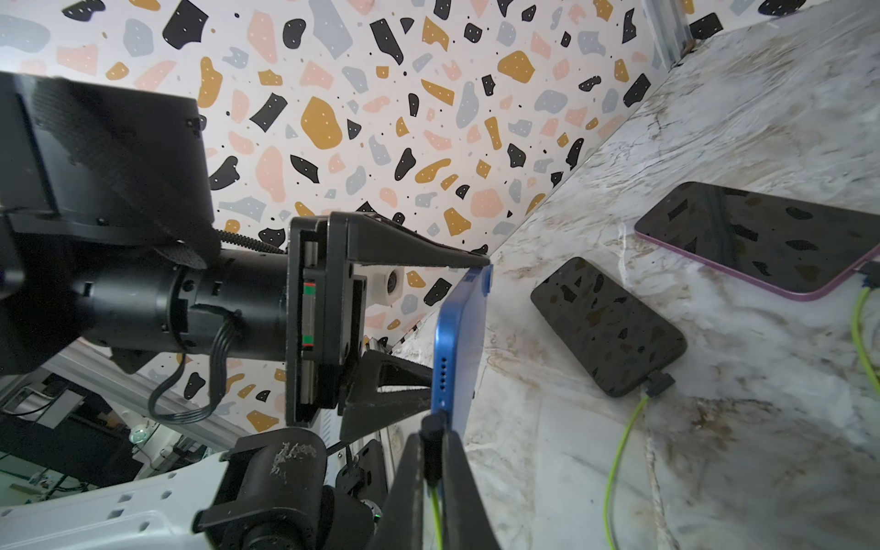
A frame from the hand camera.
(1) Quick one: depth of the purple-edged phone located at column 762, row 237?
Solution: About 23.5 centimeters
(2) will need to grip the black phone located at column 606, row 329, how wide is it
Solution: About 7.2 centimeters
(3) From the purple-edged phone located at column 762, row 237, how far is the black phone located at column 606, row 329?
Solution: About 12.8 centimeters
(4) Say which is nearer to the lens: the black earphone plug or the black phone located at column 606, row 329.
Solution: The black earphone plug
